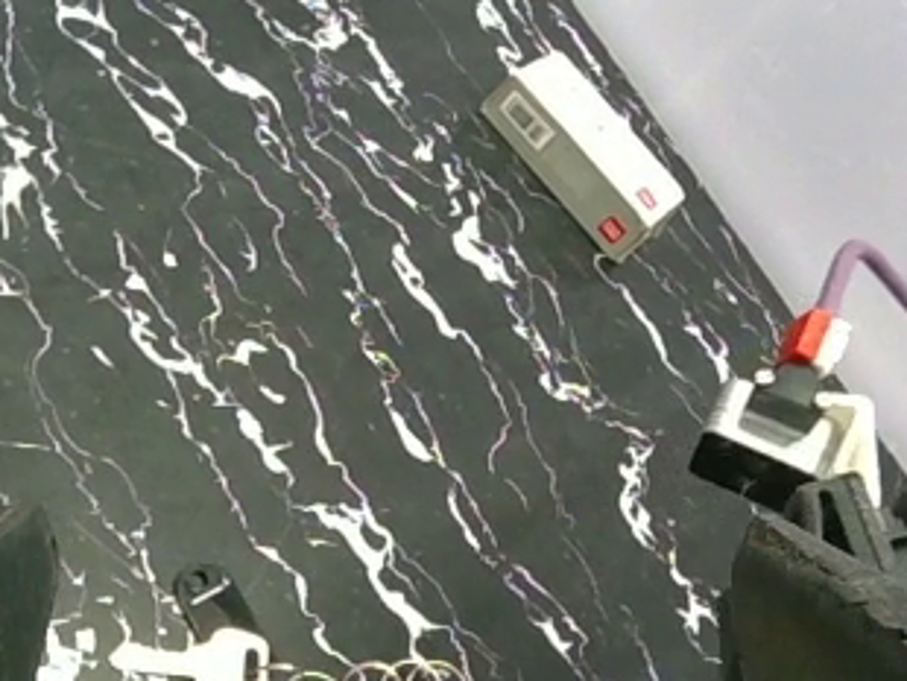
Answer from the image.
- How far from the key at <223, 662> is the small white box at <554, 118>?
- The segment joining the small white box at <554, 118> and the key at <223, 662> has a length of 359 millimeters.
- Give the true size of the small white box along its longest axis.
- The physical length of the small white box comes to roughly 114 millimeters.
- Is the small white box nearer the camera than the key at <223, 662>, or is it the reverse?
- The nearer to the camera, of the small white box and the key at <223, 662>, is the key.
